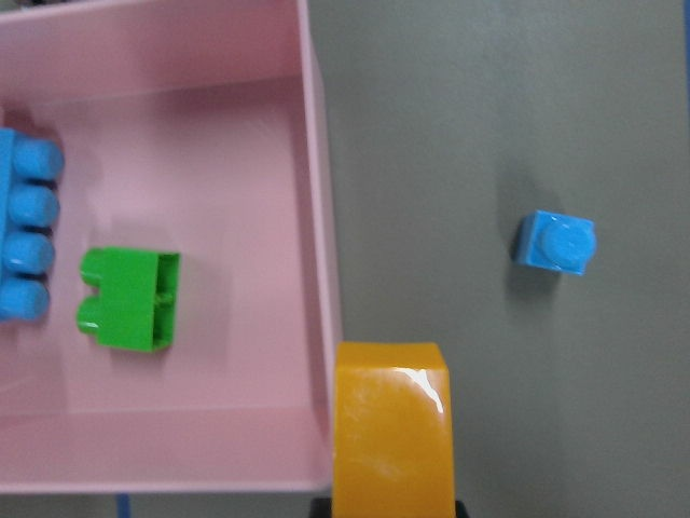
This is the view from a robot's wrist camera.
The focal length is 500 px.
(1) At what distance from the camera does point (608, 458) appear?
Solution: 12.4 inches
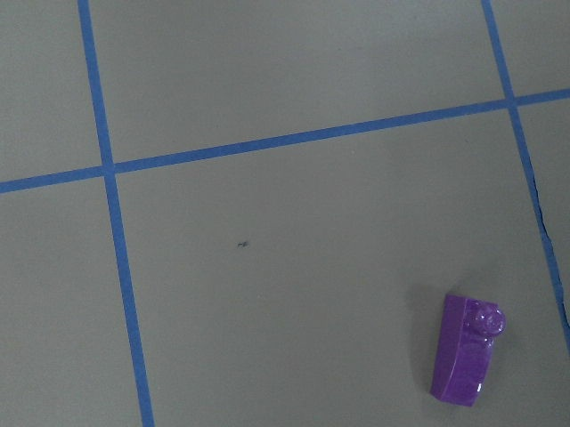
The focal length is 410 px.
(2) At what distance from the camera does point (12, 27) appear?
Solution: 15.2 inches
